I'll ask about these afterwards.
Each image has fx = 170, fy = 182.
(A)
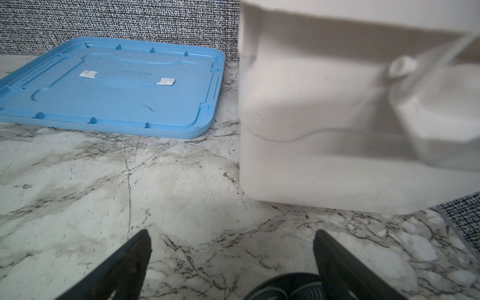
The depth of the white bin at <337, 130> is 3 inches.
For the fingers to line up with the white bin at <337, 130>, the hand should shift 2 inches to the right.
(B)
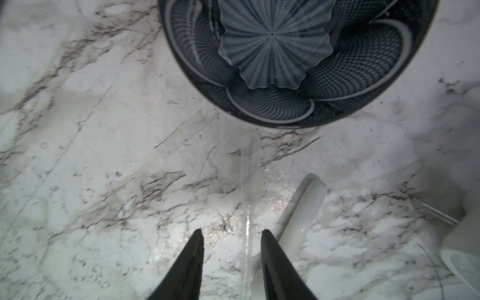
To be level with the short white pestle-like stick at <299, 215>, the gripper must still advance 1 inch.
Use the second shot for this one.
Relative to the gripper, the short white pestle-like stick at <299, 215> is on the right.
